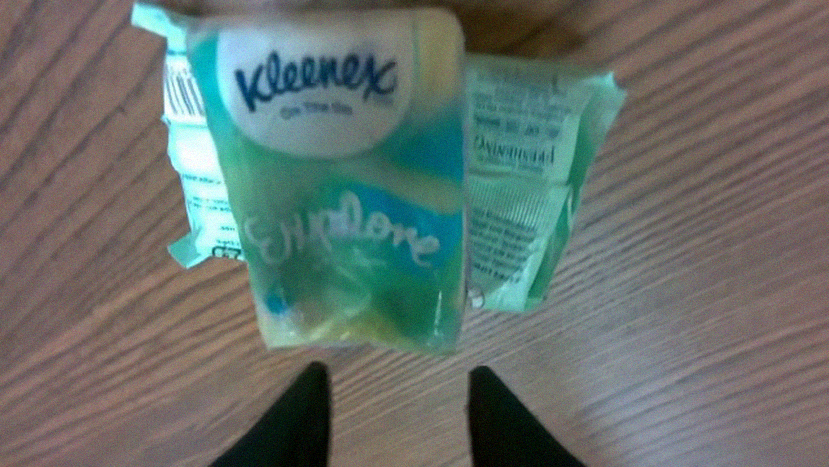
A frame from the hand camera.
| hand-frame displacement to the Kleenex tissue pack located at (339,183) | left: 1.4 centimeters, then up: 4.5 centimeters, then forward: 0.8 centimeters |
